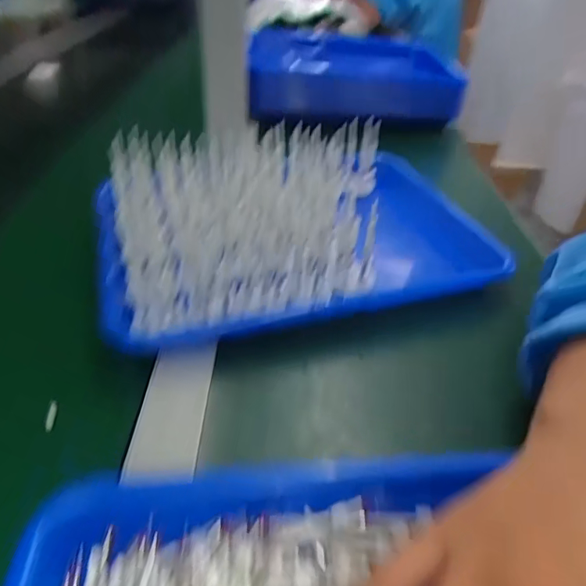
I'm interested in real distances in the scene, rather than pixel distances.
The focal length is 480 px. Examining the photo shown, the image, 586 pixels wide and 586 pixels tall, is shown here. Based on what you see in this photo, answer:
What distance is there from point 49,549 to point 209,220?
280 mm

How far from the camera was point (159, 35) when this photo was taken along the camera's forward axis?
134.1cm

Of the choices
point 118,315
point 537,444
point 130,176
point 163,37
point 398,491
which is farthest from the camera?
point 163,37

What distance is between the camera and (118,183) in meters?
0.43

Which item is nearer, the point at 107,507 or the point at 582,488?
the point at 582,488

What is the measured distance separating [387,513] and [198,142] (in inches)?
13.85

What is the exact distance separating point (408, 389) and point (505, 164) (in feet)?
5.54

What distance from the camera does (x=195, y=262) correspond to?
402 mm

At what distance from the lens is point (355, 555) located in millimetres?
228

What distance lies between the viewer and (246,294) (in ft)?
1.17

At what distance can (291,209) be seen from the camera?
45.1cm

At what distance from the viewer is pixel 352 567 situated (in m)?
0.22

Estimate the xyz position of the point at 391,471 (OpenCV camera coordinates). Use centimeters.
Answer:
(5.0, 9.2, 24.5)

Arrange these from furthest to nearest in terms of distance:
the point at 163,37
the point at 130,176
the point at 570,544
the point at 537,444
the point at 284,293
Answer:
the point at 163,37 → the point at 130,176 → the point at 284,293 → the point at 537,444 → the point at 570,544

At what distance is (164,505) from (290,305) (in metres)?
0.17

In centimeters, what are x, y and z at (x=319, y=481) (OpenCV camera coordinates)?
(1.4, 9.6, 24.3)

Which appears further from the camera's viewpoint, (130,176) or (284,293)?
(130,176)

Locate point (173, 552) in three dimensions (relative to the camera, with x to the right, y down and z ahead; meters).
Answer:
(-0.055, 0.119, 0.220)

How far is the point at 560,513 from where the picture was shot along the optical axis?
179 mm

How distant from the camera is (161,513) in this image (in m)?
0.23

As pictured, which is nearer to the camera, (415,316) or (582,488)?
(582,488)

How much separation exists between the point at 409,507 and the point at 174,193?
0.32 metres

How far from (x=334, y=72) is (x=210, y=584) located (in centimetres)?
64.7
